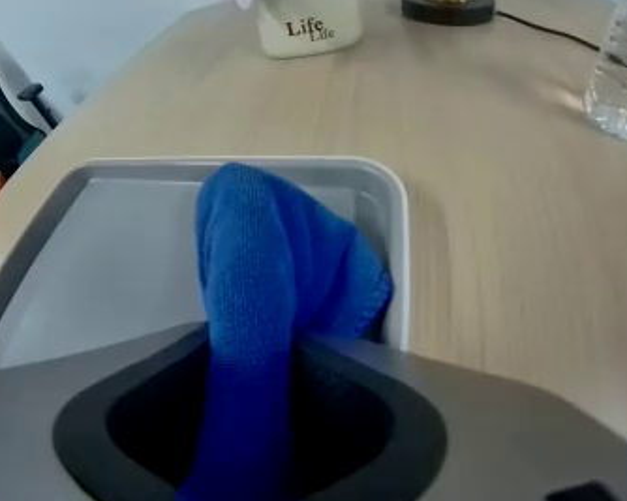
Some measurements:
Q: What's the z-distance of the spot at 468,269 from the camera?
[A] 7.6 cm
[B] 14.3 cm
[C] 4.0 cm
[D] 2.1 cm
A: B
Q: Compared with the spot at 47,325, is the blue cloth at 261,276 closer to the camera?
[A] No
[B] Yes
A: B
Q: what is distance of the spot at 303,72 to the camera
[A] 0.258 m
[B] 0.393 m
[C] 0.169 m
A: A
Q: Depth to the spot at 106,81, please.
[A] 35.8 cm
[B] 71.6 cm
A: A
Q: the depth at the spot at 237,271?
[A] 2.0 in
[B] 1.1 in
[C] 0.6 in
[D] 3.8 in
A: D
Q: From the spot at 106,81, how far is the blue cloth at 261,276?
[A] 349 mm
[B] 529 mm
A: B
